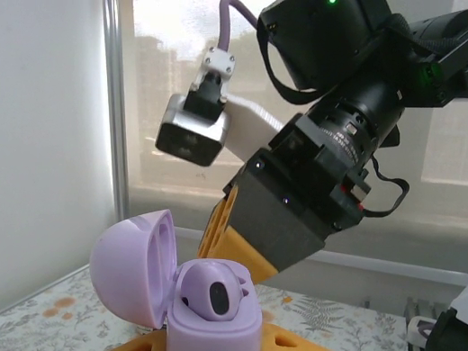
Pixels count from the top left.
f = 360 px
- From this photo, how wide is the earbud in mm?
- 13mm
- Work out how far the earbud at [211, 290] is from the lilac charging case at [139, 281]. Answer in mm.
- 14mm
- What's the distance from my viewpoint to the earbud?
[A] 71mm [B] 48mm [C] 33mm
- [A] 71mm
